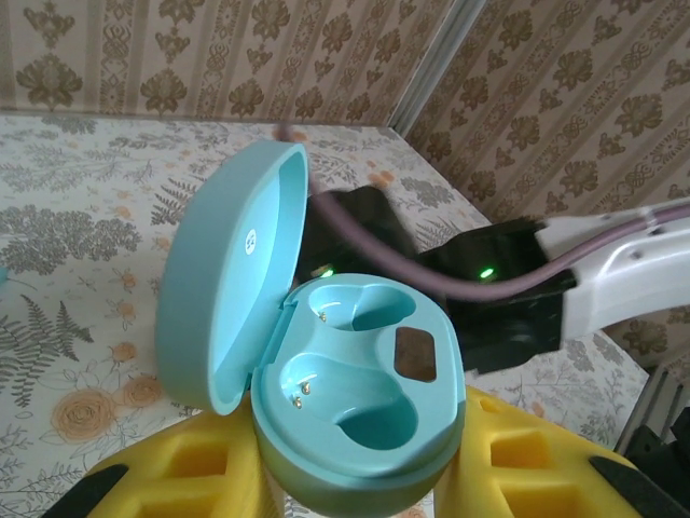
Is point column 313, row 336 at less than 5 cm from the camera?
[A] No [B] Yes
A
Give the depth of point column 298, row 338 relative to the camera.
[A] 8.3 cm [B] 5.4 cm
A
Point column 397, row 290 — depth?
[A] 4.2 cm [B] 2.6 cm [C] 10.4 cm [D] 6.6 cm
C
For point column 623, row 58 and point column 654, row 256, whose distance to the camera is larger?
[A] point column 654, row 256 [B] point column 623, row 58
B
